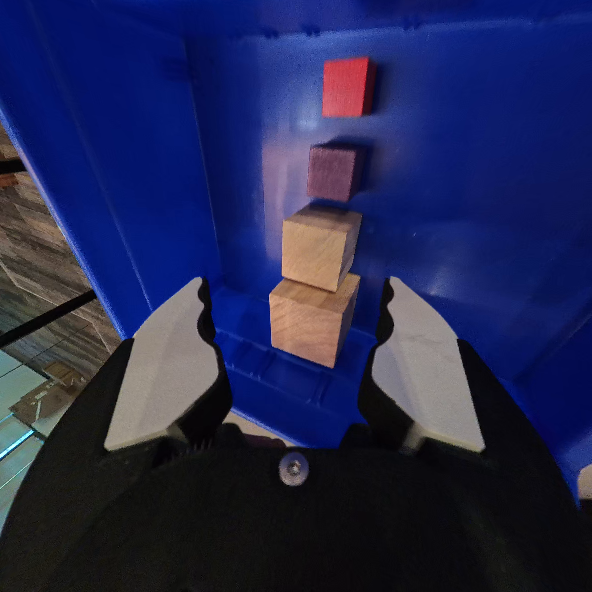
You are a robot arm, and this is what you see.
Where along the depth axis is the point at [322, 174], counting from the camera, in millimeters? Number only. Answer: 135
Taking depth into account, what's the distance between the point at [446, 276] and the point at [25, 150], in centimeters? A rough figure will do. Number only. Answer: 23
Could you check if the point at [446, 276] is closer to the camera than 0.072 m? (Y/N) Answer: N.
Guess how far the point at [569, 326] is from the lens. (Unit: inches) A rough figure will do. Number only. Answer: 6
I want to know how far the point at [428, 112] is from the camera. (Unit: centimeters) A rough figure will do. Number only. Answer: 12
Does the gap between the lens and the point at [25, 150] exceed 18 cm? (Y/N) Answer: N.
